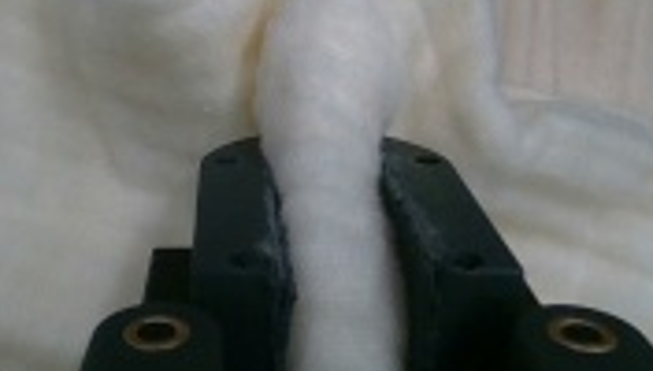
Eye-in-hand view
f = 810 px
the surface at (x=621, y=306) z-depth = 10.2 centimetres.
camera-to-surface at (x=406, y=79) distance = 10.9 centimetres.
depth to the surface at (x=257, y=116) = 9.9 centimetres.
distance camera to the surface at (x=254, y=246) = 7.6 centimetres.
which farther the surface at (x=491, y=12) vs the surface at (x=168, y=265) = The surface at (x=491, y=12).
distance from camera to the surface at (x=376, y=161) = 9.6 centimetres.
real distance the surface at (x=491, y=12) to the surface at (x=376, y=161) = 3.4 centimetres.
